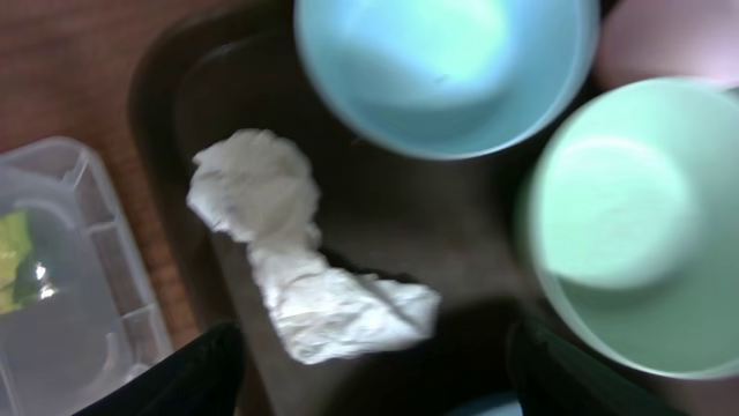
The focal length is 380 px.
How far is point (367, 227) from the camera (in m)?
0.192
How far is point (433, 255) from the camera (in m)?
0.192
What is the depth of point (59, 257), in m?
0.182
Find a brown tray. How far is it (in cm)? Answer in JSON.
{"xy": [162, 104], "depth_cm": 19.1}
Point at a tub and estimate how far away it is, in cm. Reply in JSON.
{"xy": [58, 288], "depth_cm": 18.0}
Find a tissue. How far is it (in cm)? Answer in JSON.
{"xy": [289, 250], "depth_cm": 16.5}
